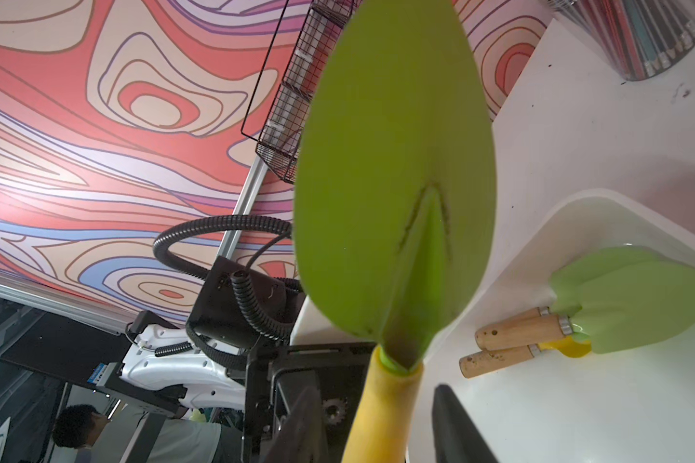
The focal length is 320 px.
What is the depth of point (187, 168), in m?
0.630
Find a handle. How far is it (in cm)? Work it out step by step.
Position in the image: (377, 430)
Edge pixels: (352, 426), (408, 440)
Apparent size = sqrt((408 - 352)^2 + (440 - 426)^2) = 58 px
Real size ≈ 1.7 cm
Distance from the camera = focal length * real size / apparent size = 320 * 1.7 / 58 = 9.4 cm
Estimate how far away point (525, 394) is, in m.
0.354
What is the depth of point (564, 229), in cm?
33.2
